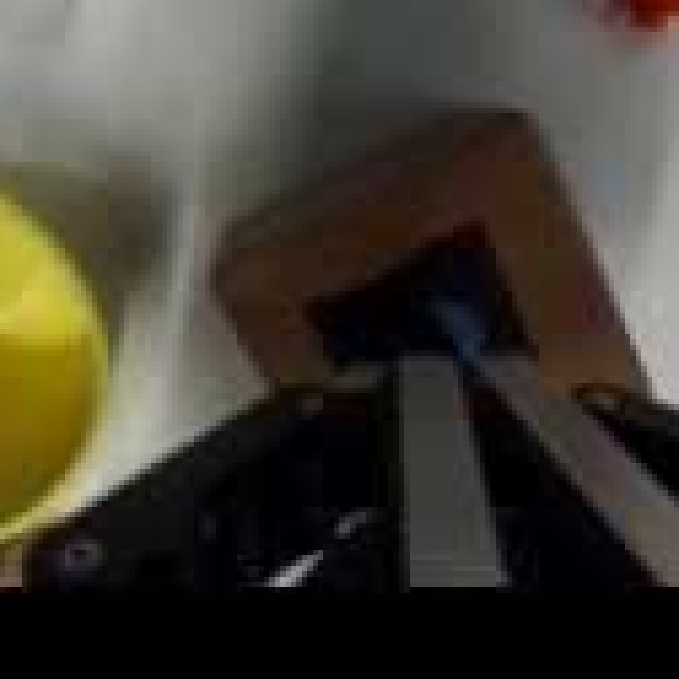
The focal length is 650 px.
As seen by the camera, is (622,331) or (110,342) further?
(622,331)

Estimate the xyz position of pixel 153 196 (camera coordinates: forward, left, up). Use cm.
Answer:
(18.8, 5.6, 4.3)

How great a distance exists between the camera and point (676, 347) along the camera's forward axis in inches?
8.74

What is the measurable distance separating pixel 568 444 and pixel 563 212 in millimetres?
85

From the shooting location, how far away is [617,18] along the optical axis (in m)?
0.185

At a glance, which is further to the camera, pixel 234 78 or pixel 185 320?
pixel 185 320

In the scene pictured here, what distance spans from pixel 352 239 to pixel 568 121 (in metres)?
0.082

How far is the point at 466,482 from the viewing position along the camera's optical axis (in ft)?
0.295

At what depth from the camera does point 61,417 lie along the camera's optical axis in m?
0.162

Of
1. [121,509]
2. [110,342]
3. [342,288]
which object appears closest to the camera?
[121,509]

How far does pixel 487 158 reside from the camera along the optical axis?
15.7cm

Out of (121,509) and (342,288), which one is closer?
(121,509)

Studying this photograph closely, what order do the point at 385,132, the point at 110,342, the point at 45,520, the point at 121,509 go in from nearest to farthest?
the point at 121,509 < the point at 110,342 < the point at 385,132 < the point at 45,520

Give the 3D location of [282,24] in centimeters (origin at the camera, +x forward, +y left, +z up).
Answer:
(17.5, 1.6, 9.0)

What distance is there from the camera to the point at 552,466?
0.094m

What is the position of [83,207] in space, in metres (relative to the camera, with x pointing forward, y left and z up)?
(0.152, 0.063, 0.032)

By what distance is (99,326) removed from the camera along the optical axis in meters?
0.119

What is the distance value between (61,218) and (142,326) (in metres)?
0.075

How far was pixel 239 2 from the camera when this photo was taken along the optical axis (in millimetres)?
172

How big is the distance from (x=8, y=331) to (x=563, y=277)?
6.36 inches

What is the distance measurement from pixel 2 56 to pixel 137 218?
59 millimetres

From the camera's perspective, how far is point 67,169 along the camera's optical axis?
0.182 m

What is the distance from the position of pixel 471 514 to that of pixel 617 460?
23 mm
